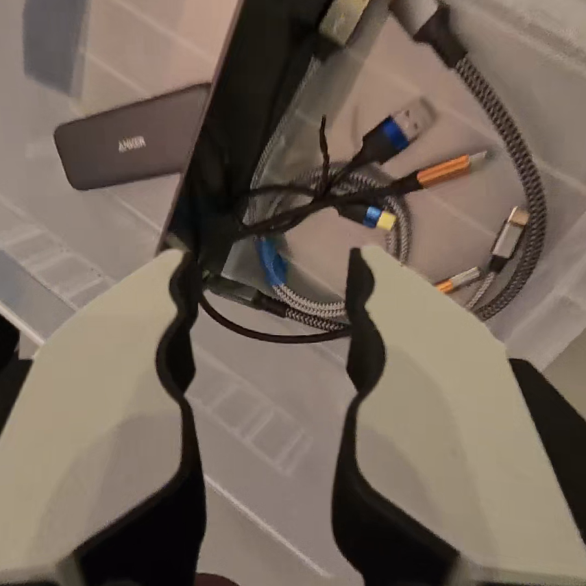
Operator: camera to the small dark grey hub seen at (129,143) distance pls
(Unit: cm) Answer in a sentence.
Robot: It's about 29.8 centimeters away.
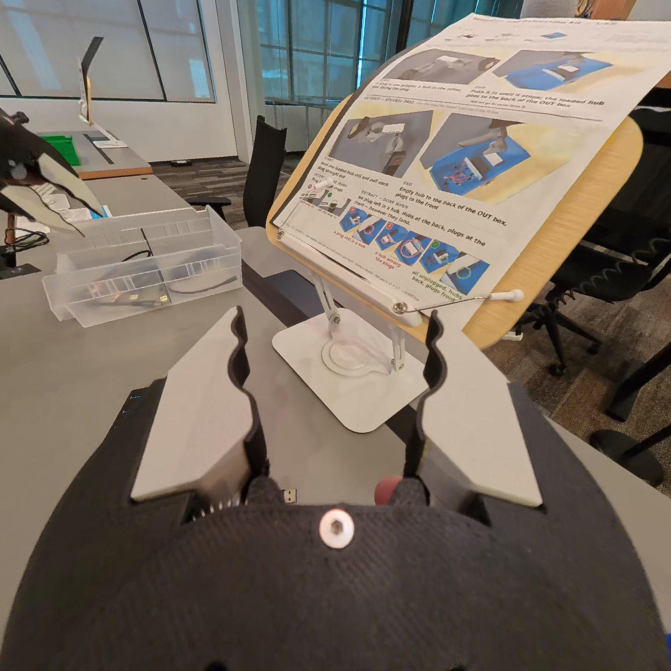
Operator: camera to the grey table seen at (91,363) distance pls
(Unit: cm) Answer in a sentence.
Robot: It's about 40.6 centimeters away.
